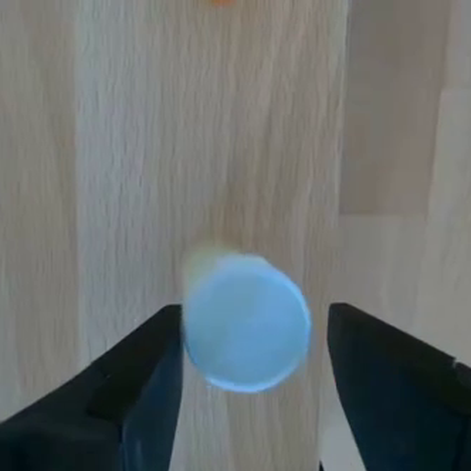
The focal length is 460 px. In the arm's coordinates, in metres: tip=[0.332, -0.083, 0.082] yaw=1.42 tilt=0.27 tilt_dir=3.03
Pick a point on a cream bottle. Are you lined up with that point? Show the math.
Cream bottle: at (246, 322)
Where the gripper would land: (252, 330)
Gap right in the picture ≈ -0.003 m
Gap up in the picture ≈ 0.005 m
Picture right, in the arm's axes = (cos(yaw), sin(yaw)) = (cos(1.42), sin(1.42)) = (0.150, 0.989)
Picture up, in the arm's axes = (-sin(yaw), cos(yaw)) = (-0.989, 0.150)
Move = gap right × picture right + gap up × picture up = -0.003 × (0.150, 0.989) + 0.005 × (-0.989, 0.150) = (-0.005, -0.002) m
New position = tip + move = (0.332, -0.083) + (-0.005, -0.002) = (0.327, -0.085) m
Length of the move = √((-0.005)² + (-0.002)²) = 0.005 m
Lined up (within 0.02 m)? 0.005 < 0.02, so yes
